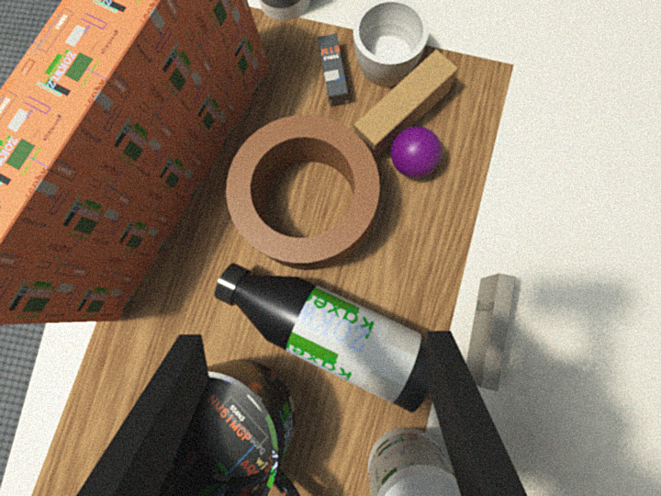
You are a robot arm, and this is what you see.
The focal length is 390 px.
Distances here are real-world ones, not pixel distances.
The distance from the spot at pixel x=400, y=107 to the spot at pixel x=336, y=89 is 5.9 centimeters.
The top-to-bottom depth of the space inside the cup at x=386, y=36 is 3.3 centimeters.
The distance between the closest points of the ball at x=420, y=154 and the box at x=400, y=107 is 0.3 centimeters.
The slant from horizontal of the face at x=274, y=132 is 0°.
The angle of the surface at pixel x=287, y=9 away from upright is 1°.
